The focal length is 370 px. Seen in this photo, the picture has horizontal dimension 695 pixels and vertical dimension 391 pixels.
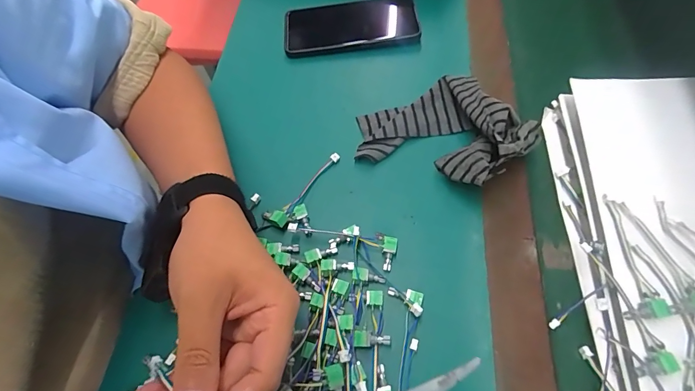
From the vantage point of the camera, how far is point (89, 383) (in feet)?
1.022

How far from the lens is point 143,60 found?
33.6 centimetres

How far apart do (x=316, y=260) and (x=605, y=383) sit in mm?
236

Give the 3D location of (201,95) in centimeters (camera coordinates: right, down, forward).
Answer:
(-14.2, -9.8, 36.2)

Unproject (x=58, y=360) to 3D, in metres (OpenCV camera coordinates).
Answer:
(-0.224, 0.128, 0.292)

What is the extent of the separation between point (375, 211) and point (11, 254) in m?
0.265

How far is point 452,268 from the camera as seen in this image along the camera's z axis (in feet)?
1.059

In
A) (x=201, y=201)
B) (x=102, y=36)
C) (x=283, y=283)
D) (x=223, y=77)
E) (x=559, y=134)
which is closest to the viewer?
(x=283, y=283)

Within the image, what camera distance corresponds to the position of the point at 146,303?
1.086 feet

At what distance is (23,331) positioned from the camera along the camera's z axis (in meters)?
0.251

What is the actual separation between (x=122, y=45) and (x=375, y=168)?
0.831 feet

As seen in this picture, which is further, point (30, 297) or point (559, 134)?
point (559, 134)

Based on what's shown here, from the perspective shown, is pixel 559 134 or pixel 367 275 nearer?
pixel 367 275

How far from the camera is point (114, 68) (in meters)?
0.328

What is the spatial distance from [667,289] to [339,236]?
24.6 cm

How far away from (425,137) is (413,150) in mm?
22

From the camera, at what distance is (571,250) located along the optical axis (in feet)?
1.103

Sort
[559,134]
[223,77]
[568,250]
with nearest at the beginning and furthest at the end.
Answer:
[568,250]
[559,134]
[223,77]

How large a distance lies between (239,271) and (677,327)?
313 mm

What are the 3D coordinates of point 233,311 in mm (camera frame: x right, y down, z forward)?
(-67, 69, 223)

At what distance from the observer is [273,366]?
8.08 inches

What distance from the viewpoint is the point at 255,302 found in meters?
0.222

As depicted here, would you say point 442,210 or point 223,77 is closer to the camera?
point 442,210
